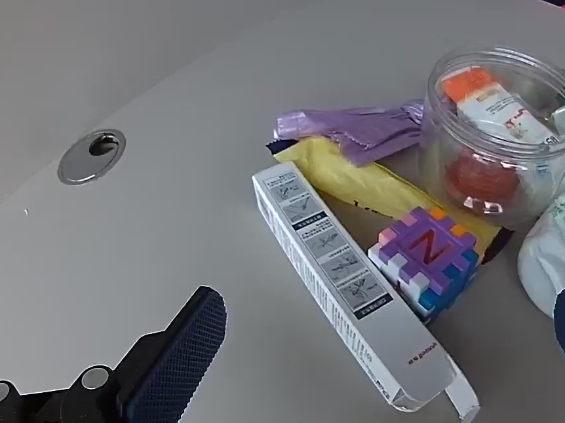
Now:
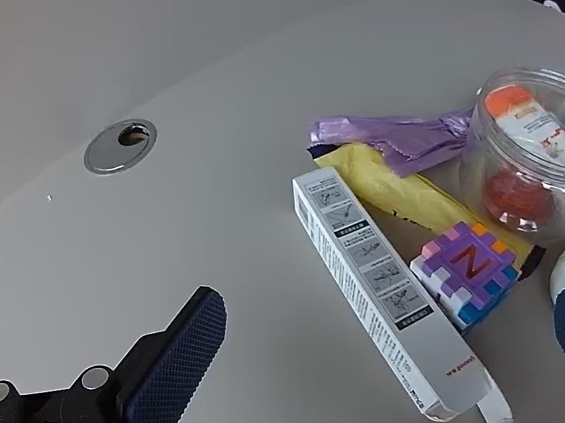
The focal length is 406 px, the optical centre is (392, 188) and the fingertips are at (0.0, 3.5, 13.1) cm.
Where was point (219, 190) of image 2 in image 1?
[185, 192]
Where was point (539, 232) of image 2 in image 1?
[504, 213]
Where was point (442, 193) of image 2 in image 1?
[401, 180]
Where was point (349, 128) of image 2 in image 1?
[306, 122]
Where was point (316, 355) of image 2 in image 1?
[281, 349]
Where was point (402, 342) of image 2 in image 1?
[361, 332]
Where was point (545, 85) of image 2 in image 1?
[502, 64]
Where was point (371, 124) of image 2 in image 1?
[330, 117]
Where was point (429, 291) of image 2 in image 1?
[388, 279]
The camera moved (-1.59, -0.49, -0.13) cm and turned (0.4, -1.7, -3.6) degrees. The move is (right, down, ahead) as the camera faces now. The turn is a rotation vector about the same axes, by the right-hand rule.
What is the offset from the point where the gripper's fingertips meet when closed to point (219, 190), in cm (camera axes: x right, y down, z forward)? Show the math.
Same point in image 1: (185, 192)
Lens distortion: too large to triangulate
Depth ≈ 24.3 cm
Right of the camera ≈ -11.1 cm
Down from the camera ≈ 0.1 cm
From the fingertips = (right, down, depth) - fingertips = (-11.1, 0.1, 24.3) - (0.0, 3.5, 13.1) = (-11.1, -3.4, 11.2) cm
Would closing now pinch that exact spot? no
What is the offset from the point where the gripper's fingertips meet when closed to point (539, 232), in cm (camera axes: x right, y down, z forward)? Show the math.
Same point in image 1: (504, 213)
Lens distortion: too large to triangulate
Depth ≈ 20.3 cm
Right of the camera ≈ 7.7 cm
Down from the camera ≈ 2.3 cm
From the fingertips = (right, down, depth) - fingertips = (7.7, 2.3, 20.3) - (0.0, 3.5, 13.1) = (7.7, -1.2, 7.2) cm
Would closing now pinch that exact spot? no
